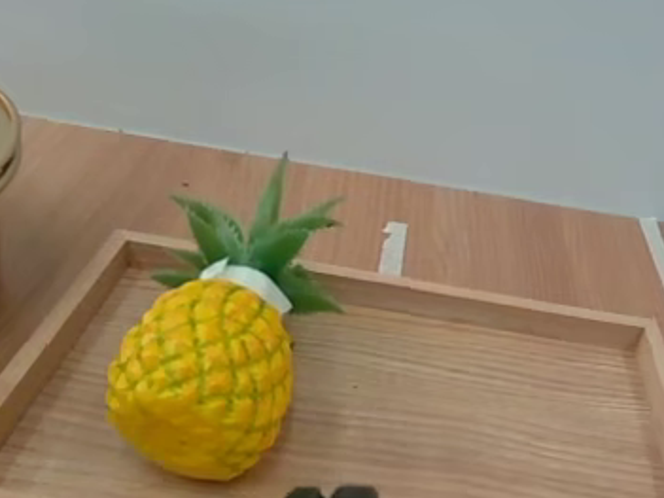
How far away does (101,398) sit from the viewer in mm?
285

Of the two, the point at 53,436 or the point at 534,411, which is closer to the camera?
the point at 53,436

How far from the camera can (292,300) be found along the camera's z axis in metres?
0.288

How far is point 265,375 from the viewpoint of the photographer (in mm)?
237

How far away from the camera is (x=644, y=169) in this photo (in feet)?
1.501

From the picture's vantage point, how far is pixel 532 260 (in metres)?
0.416

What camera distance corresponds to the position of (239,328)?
0.241 metres

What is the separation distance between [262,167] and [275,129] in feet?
0.087

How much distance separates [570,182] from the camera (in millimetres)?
470

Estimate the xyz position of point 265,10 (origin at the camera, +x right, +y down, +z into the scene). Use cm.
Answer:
(-3.7, -13.8, 44.9)

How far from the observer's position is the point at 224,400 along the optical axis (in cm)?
22.5

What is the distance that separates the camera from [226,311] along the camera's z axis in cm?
24.4

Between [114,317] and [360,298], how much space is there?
0.109 metres

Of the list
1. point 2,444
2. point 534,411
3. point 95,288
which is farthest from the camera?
point 95,288

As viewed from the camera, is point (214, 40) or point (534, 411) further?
point (214, 40)

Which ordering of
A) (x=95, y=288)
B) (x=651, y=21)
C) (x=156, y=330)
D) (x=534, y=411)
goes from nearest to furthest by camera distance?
1. (x=156, y=330)
2. (x=534, y=411)
3. (x=95, y=288)
4. (x=651, y=21)

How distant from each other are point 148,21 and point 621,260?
0.317 meters

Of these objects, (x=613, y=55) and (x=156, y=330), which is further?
(x=613, y=55)

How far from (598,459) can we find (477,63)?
25.6 centimetres

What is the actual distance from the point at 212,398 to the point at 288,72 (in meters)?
0.287

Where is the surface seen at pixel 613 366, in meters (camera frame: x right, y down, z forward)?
(0.131, 0.054, 0.327)

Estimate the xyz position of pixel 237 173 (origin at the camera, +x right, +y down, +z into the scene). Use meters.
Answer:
(-0.057, -0.046, 0.472)

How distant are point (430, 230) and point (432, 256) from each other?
0.029m
